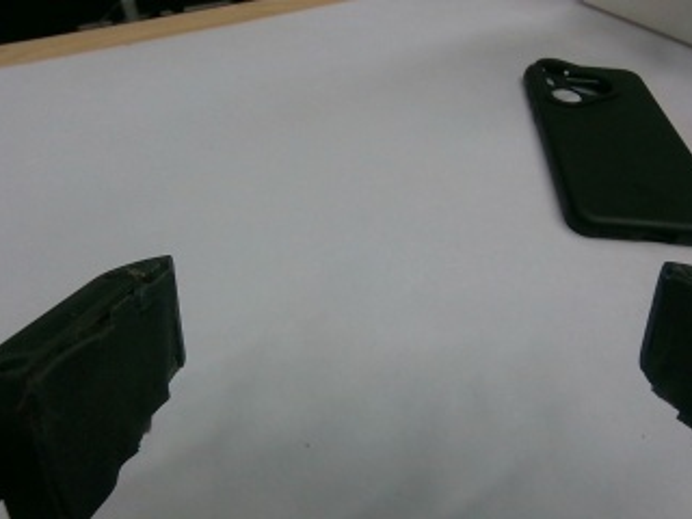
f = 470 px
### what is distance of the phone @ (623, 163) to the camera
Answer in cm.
Depth: 23.4cm.

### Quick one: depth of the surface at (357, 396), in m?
0.157m from the camera.

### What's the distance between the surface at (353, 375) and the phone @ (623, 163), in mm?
Approximately 181mm.

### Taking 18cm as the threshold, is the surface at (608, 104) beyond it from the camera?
Yes

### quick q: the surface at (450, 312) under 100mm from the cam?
No

